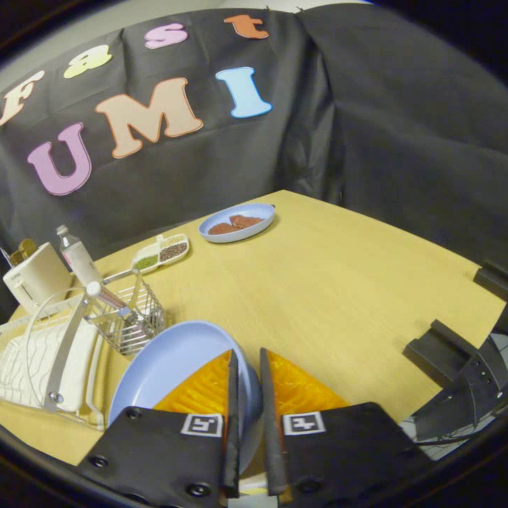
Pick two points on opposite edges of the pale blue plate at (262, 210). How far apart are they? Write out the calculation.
Real size ~ 20.6 cm
Edges: (201, 235), (274, 210)
Size in the image = sqrt((274 - 201)**2 + (235 - 210)**2) = 77 px
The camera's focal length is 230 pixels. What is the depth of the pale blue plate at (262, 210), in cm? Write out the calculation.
Depth = focal length * real size / size in the image = 230 * 20.6 / 77 = 61.5 cm
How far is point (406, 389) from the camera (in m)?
0.16
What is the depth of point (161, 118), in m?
0.63
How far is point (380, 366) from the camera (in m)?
0.20
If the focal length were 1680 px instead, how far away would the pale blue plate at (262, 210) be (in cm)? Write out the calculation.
Depth = focal length * real size / size in the image = 1680 * 20.6 / 77 = 449.5 cm
